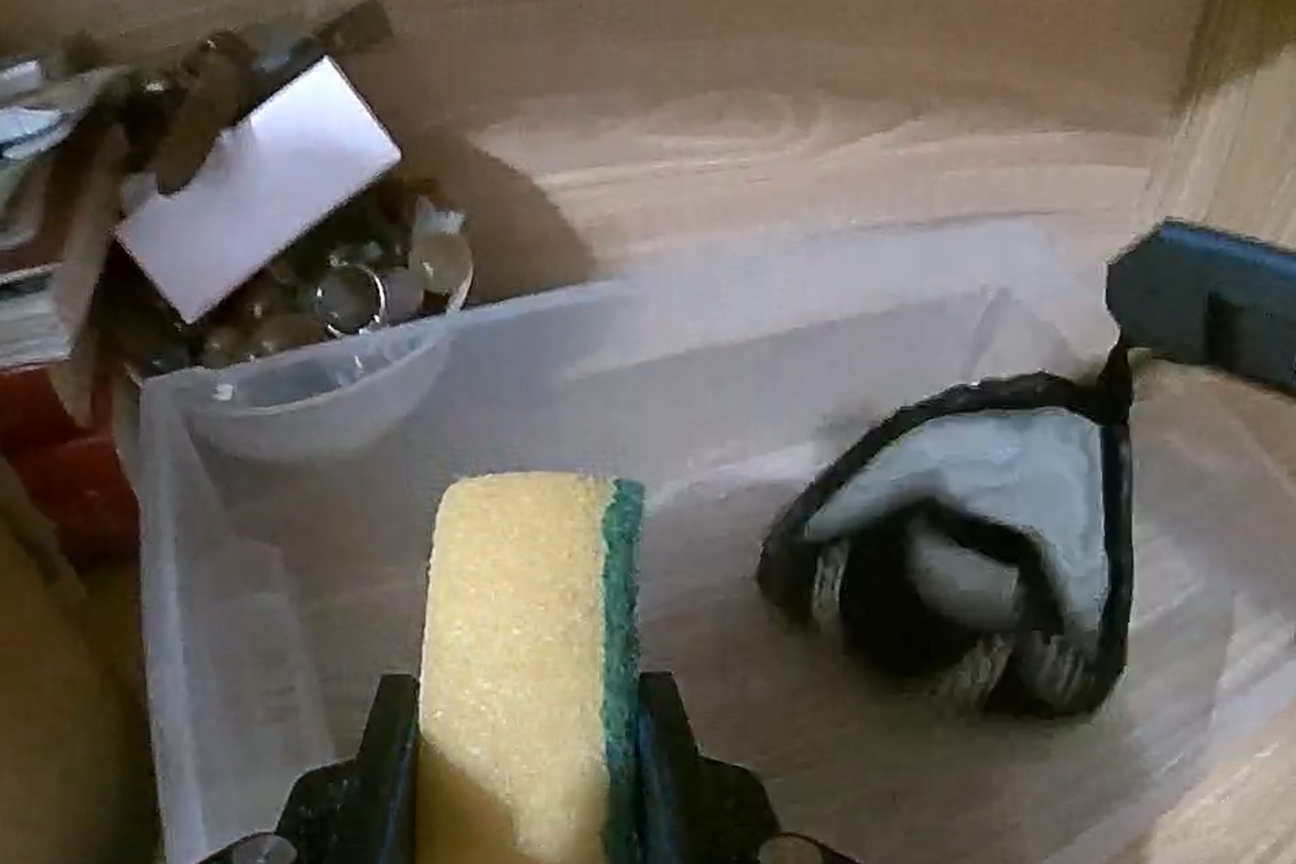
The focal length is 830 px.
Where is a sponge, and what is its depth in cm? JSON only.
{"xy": [529, 657], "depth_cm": 10.4}
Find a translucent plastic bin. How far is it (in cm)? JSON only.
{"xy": [709, 375], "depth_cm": 22.0}
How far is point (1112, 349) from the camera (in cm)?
18.4
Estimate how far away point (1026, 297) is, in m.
0.217
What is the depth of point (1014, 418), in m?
0.205
